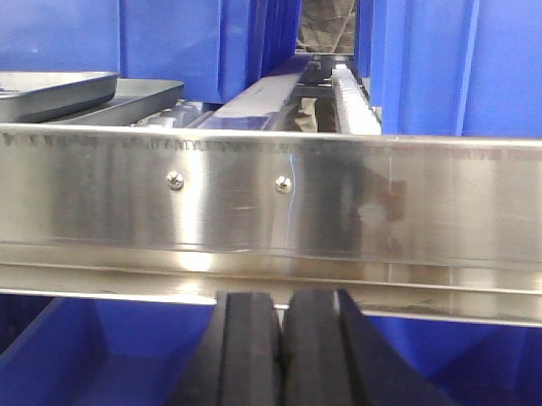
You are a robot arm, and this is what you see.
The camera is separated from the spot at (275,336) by 9.6 centimetres.
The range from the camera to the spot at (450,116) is 27.3 centimetres.
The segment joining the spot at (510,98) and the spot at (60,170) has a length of 23.8 centimetres.
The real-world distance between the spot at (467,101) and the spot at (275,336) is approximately 21.7 centimetres.
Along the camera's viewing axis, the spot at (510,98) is 26.8 centimetres out.
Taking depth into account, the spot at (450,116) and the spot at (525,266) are 8.5 centimetres apart.
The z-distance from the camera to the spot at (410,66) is 27.2 centimetres.
